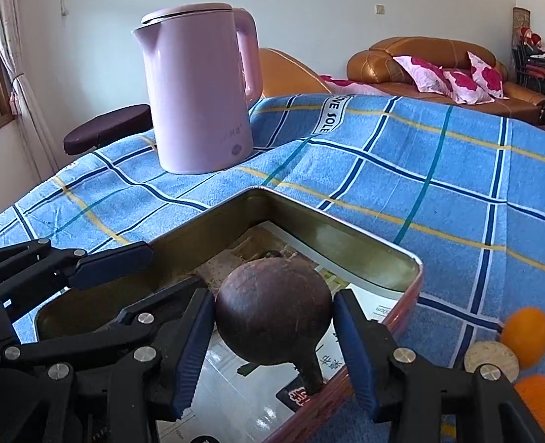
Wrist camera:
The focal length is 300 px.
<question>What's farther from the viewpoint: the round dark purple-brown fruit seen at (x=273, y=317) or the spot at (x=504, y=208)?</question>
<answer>The spot at (x=504, y=208).</answer>
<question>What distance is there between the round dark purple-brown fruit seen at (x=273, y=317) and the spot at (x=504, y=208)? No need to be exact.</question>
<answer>Approximately 273 mm.</answer>
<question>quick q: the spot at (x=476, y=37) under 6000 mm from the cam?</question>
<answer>Yes.</answer>
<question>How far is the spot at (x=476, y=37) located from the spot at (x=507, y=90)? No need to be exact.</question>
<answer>Approximately 780 mm.</answer>
